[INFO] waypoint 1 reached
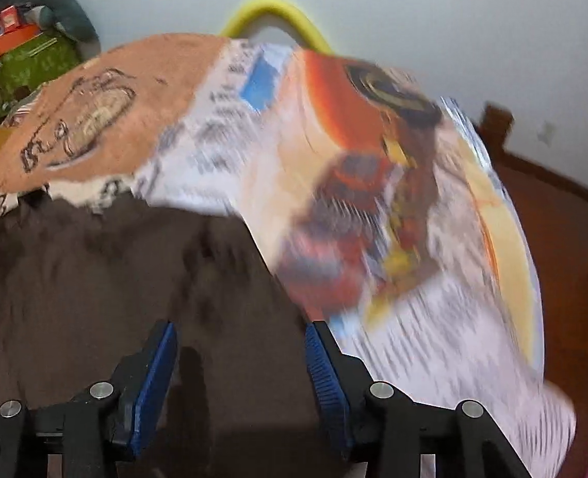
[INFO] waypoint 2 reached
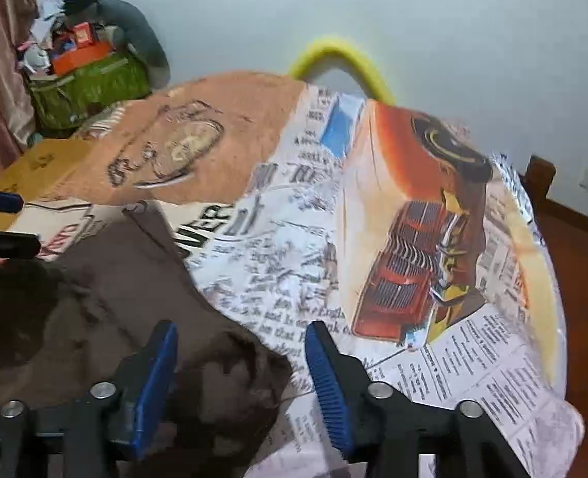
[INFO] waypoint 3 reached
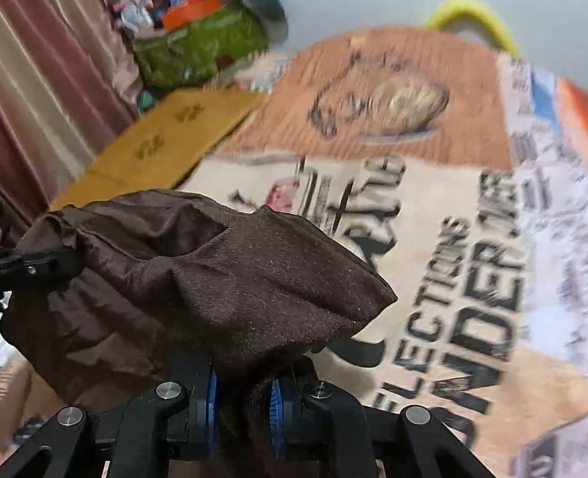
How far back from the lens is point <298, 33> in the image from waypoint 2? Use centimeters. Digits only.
113.5
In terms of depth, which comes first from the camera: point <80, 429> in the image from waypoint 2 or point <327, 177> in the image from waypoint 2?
point <80, 429> in the image from waypoint 2
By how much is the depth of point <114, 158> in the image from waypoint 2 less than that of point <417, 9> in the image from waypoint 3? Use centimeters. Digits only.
43.9
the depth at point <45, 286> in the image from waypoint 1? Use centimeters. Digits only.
15.3
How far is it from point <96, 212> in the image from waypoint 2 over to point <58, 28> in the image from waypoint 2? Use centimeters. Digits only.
159.3
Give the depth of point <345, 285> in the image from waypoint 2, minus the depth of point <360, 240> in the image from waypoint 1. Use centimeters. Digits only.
5.3
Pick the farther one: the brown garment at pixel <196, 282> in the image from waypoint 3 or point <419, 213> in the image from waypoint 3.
point <419, 213> in the image from waypoint 3
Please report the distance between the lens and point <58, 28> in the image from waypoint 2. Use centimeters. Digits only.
108.5
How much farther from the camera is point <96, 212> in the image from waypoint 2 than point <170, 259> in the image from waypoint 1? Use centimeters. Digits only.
26.8
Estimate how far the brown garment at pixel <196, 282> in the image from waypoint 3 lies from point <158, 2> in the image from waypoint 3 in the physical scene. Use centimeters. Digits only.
172.2
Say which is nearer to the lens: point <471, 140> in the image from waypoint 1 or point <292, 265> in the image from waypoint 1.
point <292, 265> in the image from waypoint 1
